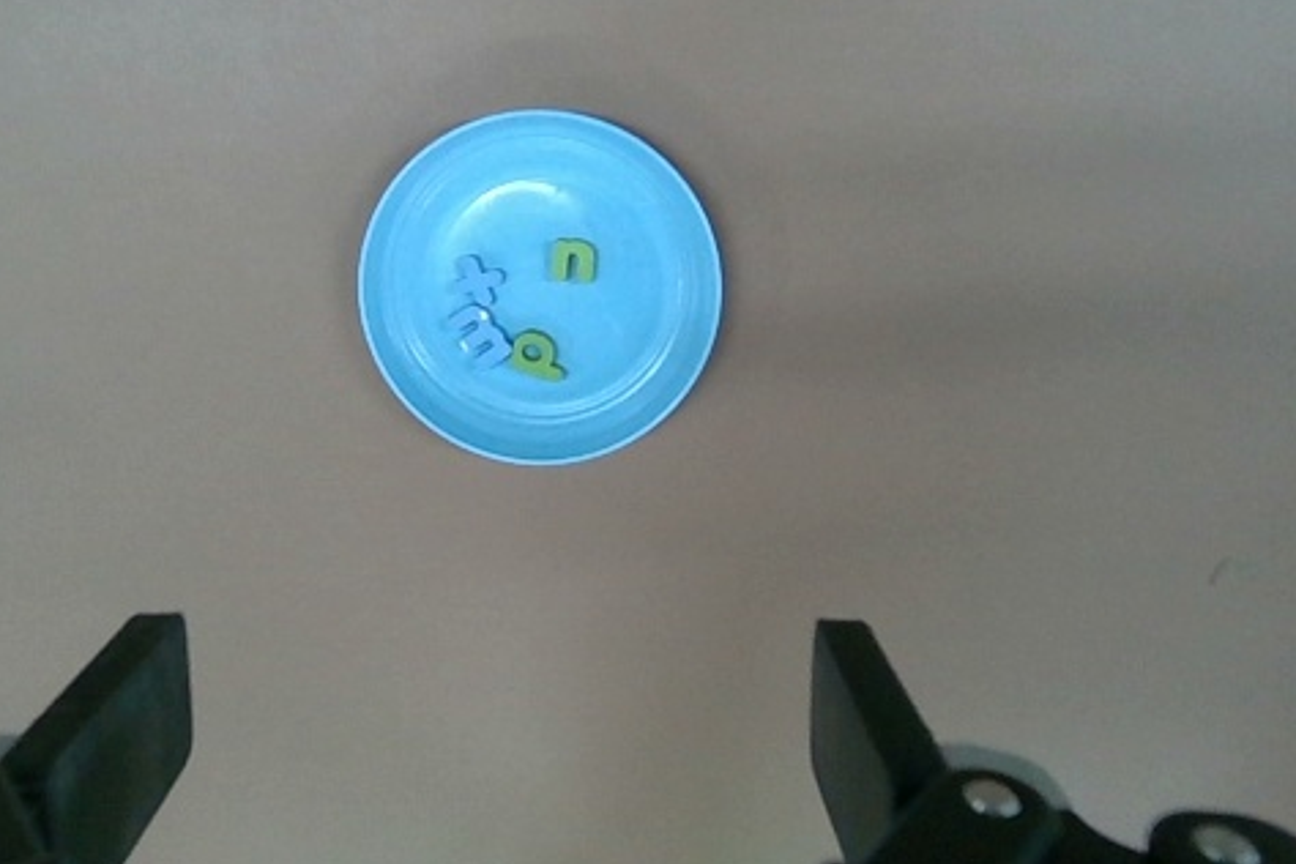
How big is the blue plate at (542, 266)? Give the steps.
Physical span ~ 19.9 cm
Opposite edges: (359, 288), (720, 288)
Span in pixels = 720 - 359 = 361 px
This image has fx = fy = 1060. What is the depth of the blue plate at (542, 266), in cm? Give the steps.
Distance from the camera = focal length * physical span / span in pixels = 1060 * 19.9 / 361 = 58.4 cm
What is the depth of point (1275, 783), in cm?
65.5
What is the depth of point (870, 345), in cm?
60.7
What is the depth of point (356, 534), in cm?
63.8
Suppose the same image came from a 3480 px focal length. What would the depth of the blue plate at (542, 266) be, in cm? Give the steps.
Distance from the camera = focal length * physical span / span in pixels = 3480 * 19.9 / 361 = 191.8 cm
